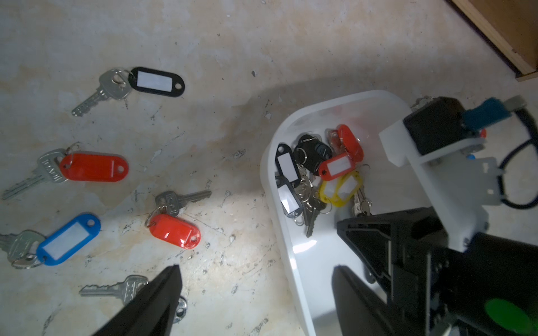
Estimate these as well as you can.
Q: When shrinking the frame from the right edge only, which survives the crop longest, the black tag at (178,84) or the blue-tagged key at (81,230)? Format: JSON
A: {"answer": "the blue-tagged key"}
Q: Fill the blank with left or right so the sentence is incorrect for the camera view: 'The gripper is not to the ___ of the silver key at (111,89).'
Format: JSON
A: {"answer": "right"}
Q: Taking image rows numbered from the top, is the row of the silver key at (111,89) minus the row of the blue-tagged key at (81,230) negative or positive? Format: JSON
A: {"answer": "negative"}
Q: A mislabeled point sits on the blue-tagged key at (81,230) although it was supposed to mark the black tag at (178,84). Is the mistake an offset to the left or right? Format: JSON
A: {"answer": "left"}
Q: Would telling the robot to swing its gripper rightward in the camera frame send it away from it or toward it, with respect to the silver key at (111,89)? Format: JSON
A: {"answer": "away from it"}
